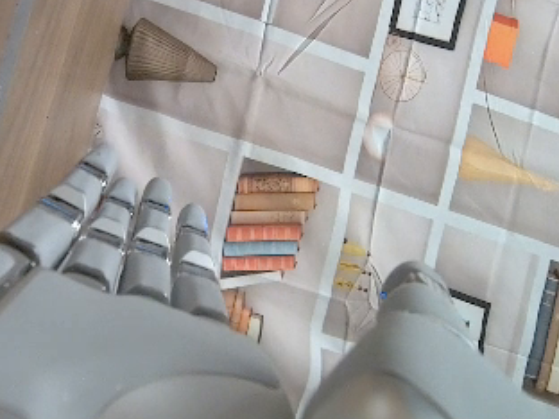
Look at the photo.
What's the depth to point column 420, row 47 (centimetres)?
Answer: Maybe 60.9 centimetres.
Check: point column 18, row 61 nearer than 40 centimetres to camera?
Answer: yes
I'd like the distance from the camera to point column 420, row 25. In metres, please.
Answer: About 0.610 metres from the camera.
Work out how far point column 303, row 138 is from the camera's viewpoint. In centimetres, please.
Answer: Point column 303, row 138 sits about 55.6 centimetres away.
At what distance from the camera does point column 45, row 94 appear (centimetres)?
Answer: About 27.3 centimetres from the camera.
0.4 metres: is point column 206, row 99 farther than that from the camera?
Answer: yes
